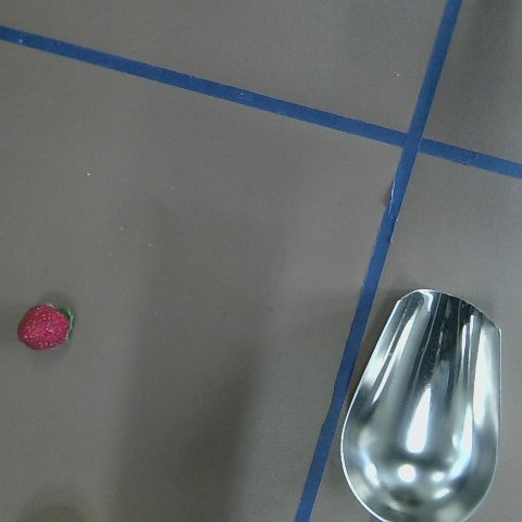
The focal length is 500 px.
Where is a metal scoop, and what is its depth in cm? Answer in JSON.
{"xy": [425, 404], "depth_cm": 33.0}
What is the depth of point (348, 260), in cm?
34.9
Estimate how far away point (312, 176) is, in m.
0.348
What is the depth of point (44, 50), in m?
0.357
